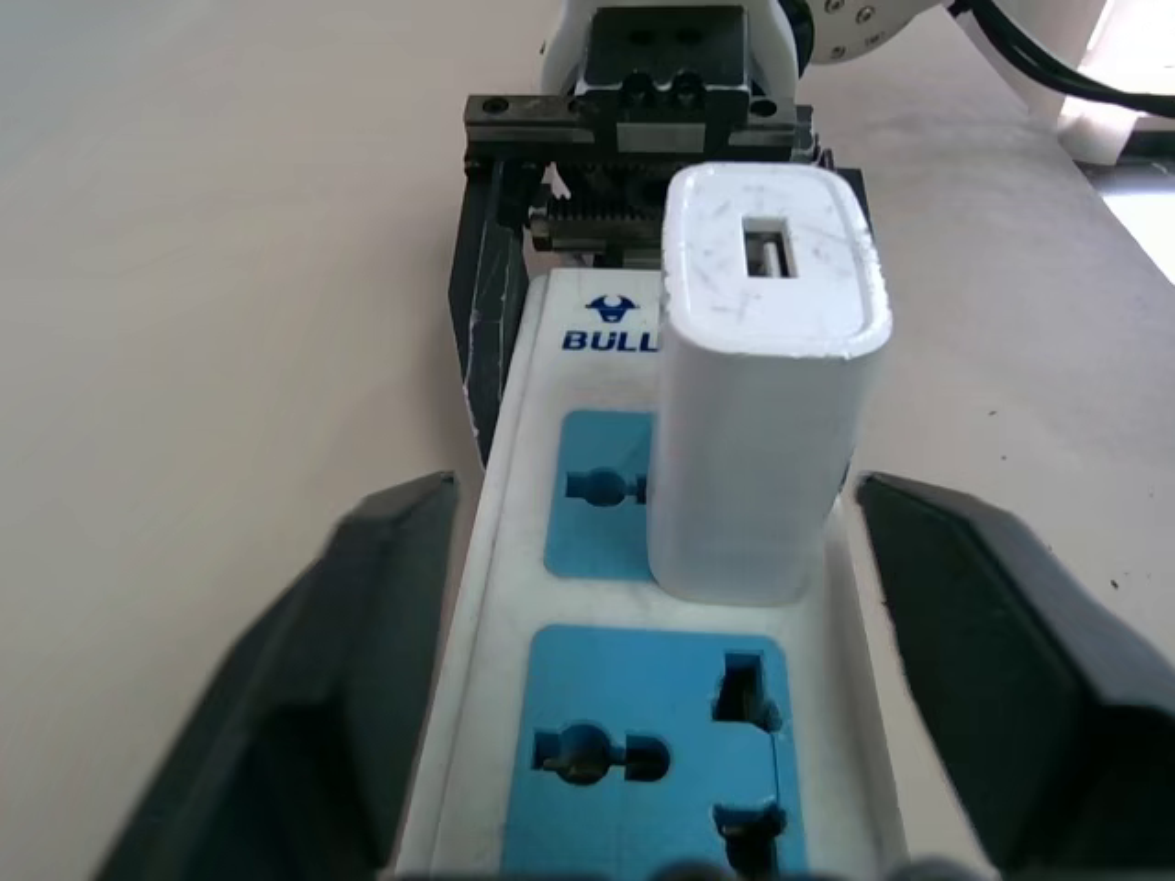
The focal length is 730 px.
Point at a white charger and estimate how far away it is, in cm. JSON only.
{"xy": [768, 386], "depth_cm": 7.3}
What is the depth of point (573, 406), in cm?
12.7
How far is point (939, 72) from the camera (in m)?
0.310
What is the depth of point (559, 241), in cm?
17.2
